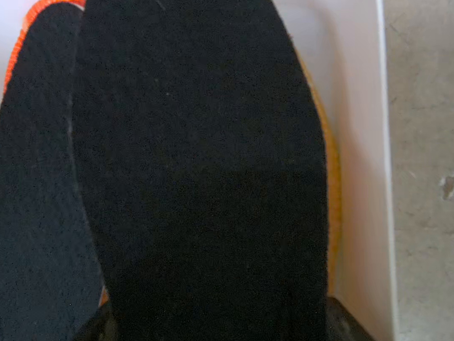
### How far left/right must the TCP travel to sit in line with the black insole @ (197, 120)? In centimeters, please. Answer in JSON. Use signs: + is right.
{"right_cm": -0.7}

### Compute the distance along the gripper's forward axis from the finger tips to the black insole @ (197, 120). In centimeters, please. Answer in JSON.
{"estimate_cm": 1.6}

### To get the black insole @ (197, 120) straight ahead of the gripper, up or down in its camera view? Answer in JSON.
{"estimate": "up"}

